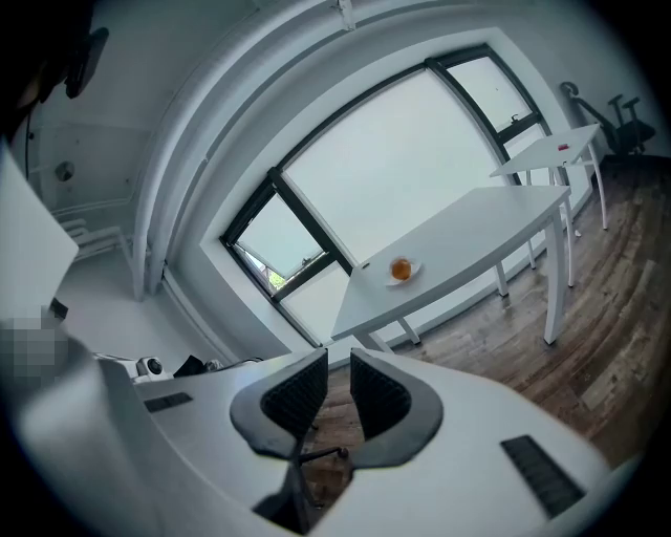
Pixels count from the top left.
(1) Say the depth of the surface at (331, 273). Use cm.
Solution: 113.4 cm
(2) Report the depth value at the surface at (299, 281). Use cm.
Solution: 121.6 cm
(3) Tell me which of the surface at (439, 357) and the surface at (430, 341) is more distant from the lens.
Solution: The surface at (430, 341)
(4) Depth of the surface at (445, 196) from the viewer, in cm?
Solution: 74.8 cm
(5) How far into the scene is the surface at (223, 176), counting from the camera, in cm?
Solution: 82.5 cm
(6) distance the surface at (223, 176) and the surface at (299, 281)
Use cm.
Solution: 92.3 cm
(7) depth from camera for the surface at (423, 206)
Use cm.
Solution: 81.3 cm
